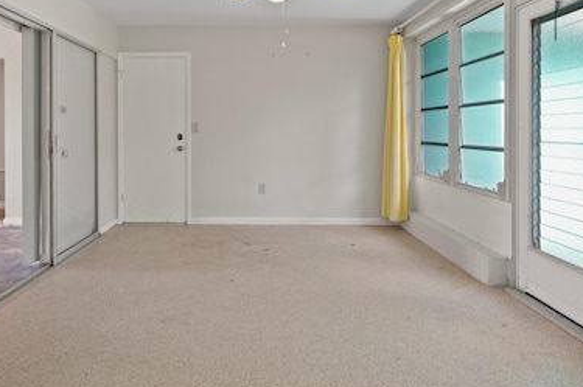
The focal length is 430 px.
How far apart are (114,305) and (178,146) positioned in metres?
2.56

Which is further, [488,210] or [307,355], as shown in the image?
[488,210]

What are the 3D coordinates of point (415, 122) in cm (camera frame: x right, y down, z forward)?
(142, -85, 503)

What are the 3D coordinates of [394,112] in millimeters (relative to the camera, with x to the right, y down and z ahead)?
(1115, -916, 4771)

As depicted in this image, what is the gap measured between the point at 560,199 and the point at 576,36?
0.99m

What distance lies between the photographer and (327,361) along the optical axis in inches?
88.4

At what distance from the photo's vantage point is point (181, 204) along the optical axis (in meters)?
5.10

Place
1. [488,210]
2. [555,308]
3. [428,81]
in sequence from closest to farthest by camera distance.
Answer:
[555,308], [488,210], [428,81]

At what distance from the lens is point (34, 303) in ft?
9.13

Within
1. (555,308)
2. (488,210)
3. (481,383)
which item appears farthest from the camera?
(488,210)

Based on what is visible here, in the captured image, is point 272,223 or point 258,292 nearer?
point 258,292

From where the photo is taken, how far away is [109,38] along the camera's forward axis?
14.8ft

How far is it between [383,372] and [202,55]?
394cm

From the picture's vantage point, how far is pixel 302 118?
5074 mm

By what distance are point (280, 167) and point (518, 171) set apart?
2629 millimetres

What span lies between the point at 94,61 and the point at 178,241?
2095 mm

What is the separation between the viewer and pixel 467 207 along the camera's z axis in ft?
13.0

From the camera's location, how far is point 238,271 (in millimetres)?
3551

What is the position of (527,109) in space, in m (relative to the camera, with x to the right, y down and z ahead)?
(1.58, -0.59, 3.00)

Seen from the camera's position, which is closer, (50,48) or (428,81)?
(50,48)

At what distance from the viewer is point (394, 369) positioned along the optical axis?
220 centimetres

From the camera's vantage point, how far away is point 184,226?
502 cm

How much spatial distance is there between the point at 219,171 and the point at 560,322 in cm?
350
